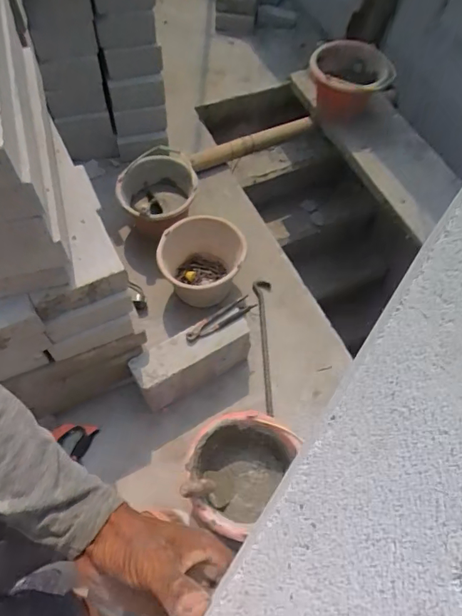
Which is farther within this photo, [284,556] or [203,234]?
[203,234]

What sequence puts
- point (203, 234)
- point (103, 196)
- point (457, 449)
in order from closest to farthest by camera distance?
point (457, 449), point (203, 234), point (103, 196)

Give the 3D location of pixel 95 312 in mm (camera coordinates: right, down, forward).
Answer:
(-321, 10, 1069)

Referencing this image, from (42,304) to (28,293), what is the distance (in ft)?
0.12

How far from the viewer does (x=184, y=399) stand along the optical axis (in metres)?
1.39

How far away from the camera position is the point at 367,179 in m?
2.06

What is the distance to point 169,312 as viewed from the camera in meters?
1.65

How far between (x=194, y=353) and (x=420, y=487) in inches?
43.50

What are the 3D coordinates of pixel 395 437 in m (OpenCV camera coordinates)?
(0.057, 0.045, 0.157)

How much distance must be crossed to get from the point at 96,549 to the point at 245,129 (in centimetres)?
210.8

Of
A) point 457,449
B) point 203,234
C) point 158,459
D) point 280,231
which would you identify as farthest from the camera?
point 280,231

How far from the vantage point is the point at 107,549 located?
1.047 ft

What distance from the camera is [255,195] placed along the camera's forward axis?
7.882ft

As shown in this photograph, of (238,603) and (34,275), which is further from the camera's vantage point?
(34,275)

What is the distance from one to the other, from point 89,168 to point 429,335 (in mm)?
1864

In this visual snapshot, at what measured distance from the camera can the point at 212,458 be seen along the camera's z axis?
3.993ft

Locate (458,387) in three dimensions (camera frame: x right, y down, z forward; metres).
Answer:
(0.078, 0.027, 0.154)

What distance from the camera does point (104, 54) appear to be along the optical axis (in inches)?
61.62

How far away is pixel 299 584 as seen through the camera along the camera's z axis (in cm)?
15.8

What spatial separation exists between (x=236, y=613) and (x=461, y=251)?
151mm

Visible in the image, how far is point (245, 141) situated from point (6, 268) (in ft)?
4.48

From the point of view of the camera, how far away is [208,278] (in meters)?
1.61

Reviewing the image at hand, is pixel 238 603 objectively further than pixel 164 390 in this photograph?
No
